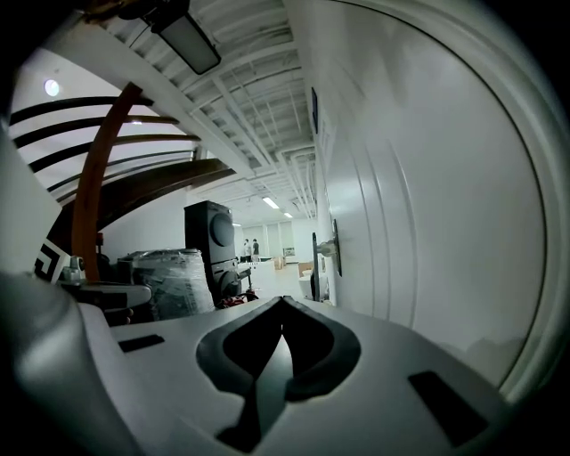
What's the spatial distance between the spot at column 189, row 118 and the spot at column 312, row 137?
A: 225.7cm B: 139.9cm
B
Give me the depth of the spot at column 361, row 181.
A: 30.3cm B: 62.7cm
A
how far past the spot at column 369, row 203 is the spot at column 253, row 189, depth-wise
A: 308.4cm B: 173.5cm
A
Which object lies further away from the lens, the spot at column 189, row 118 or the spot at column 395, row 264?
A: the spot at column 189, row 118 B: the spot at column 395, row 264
A
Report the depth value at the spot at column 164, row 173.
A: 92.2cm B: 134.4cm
A
